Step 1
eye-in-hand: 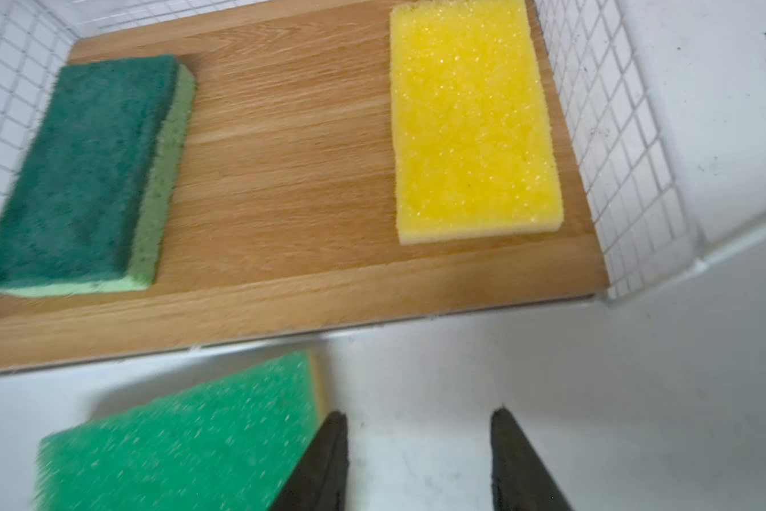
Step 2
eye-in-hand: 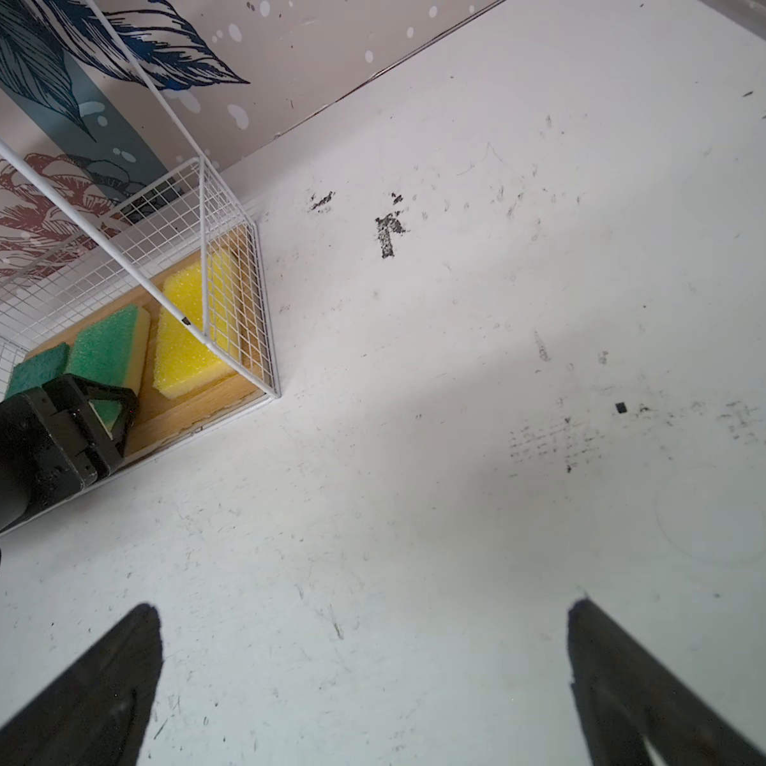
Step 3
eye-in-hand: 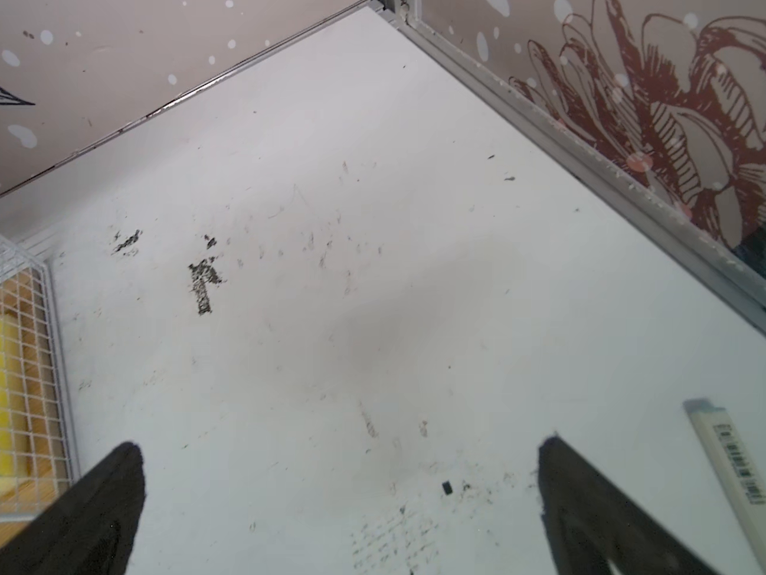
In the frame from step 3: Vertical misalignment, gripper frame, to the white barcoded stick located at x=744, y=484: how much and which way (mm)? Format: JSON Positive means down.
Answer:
{"down_mm": 101}
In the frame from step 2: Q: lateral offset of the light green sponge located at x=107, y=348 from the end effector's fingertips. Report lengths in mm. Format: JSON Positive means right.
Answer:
{"right_mm": -223}
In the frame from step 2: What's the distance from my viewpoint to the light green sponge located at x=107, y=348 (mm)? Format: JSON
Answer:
{"estimate_mm": 382}
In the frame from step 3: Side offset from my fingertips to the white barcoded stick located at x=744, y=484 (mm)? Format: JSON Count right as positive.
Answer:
{"right_mm": 197}
